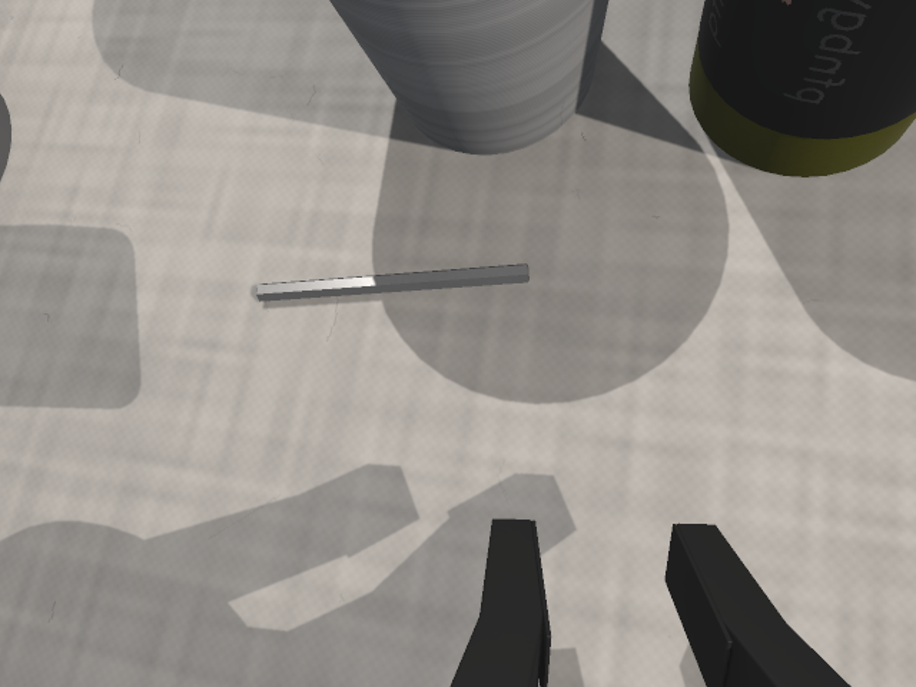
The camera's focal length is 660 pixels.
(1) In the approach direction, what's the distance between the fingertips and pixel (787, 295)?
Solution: approximately 49 millimetres
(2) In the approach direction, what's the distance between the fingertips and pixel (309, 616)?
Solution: approximately 23 millimetres
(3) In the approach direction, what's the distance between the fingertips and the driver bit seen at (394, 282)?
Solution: approximately 61 millimetres
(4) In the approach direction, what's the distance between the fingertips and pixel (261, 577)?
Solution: approximately 29 millimetres
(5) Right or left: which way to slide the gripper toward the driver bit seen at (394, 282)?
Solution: left
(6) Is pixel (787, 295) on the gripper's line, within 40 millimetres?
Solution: no
